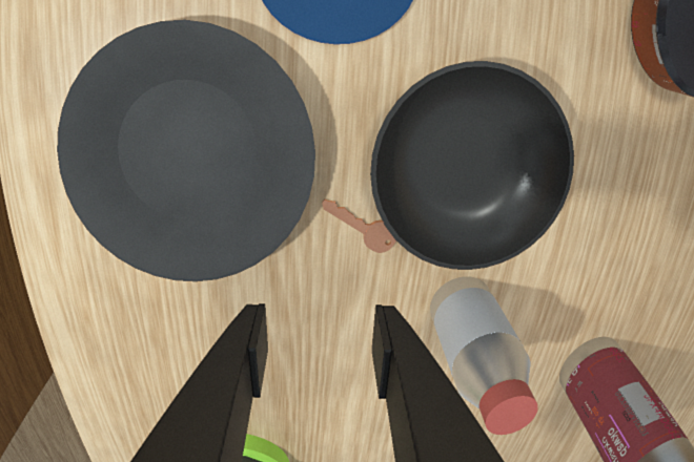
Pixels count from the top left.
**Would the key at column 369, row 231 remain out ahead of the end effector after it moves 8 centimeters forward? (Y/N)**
Y

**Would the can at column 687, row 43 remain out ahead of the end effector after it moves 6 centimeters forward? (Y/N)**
Y

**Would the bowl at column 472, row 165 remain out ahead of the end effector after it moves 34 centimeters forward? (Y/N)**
N

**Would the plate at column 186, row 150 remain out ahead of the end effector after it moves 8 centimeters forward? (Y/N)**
Y

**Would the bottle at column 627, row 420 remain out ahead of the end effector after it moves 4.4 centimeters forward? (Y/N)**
Y

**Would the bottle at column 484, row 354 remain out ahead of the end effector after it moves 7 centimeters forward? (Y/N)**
Y

